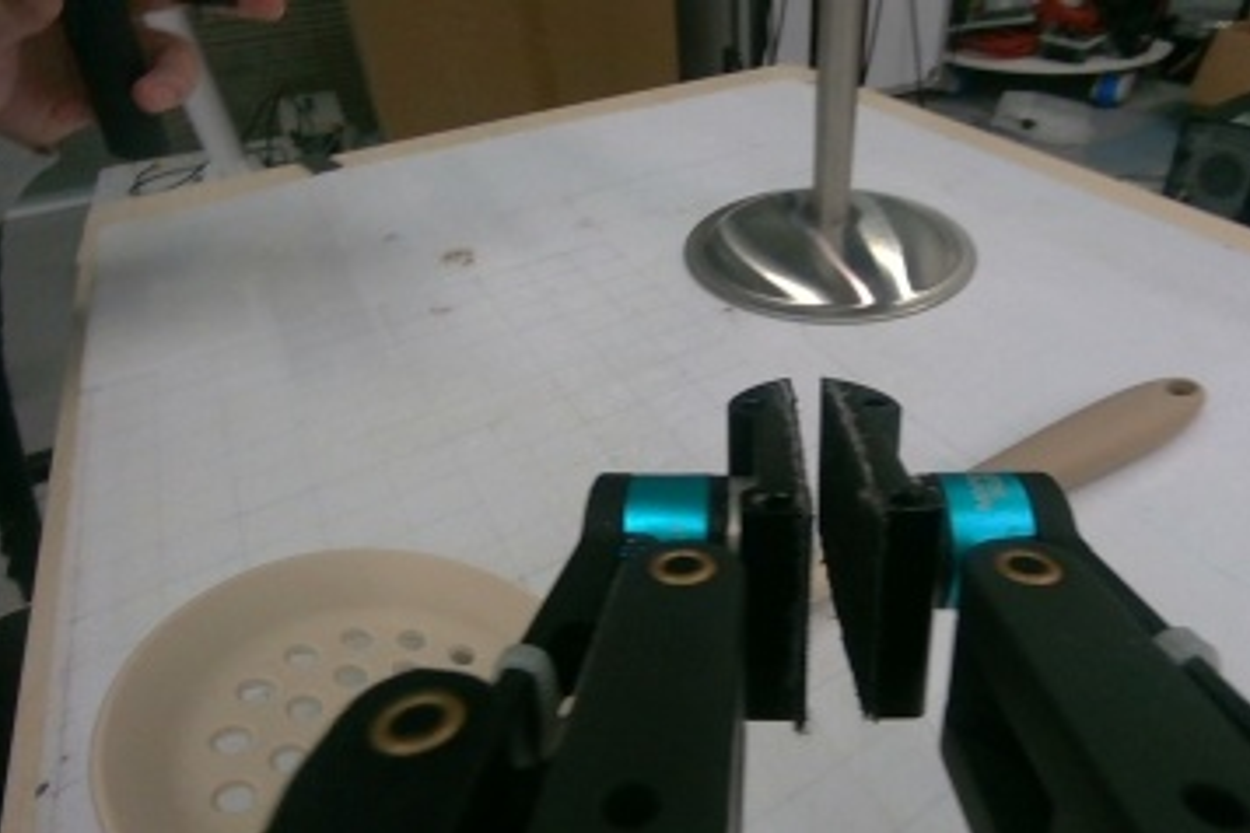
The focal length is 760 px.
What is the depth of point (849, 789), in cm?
17.9
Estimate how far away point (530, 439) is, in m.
0.28
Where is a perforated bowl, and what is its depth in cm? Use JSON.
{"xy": [246, 673], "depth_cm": 16.2}
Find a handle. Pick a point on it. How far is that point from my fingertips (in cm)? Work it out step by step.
Where the fingertips would meet: pixel (788, 462), depth ≈ 11.2 cm
Handle: pixel (1122, 428), depth ≈ 25.3 cm
Forward = object depth - fingertip depth = 25.3 - 11.2 = 14.1 cm
Right of the fingertips ≈ 12.3 cm
Down from the fingertips ≈ -0.3 cm
Straight-line distance = √(forward² + right² + down²) = √(14.1² + 12.3² + (-0.3)²) = 18.7 cm
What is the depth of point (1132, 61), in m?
2.65
